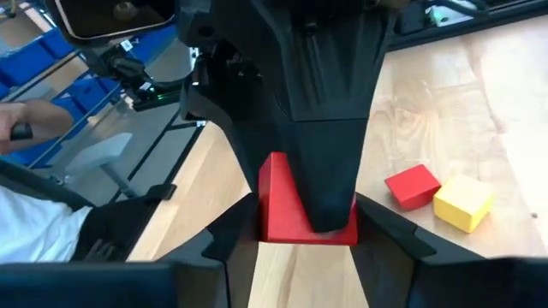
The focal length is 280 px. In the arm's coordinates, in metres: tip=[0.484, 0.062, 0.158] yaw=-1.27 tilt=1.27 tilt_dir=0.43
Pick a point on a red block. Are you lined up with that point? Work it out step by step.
Red block: at (413, 185)
Spot straight below the gripper: (301, 203)
Error right in the image ≈ 0.068 m
Error up in the image ≈ 0.101 m
Image right, in the arm's axes = (cos(yaw), sin(yaw)) = (cos(-1.27), sin(-1.27)) = (0.296, -0.955)
Image up, in the arm's axes = (-sin(yaw), cos(yaw)) = (0.955, 0.296)
Move = error right * image right + error up * image up = 0.068 * (0.296, -0.955) + 0.101 * (0.955, 0.296) = (0.117, -0.035) m
Target = tip + move = (0.484, 0.062) + (0.117, -0.035) = (0.601, 0.027) m
Distance to move = sqrt(0.117^2 + (-0.035)^2) = 0.122 m
Lined up (within 0.02 m)? 0.122 >= 0.02, so no
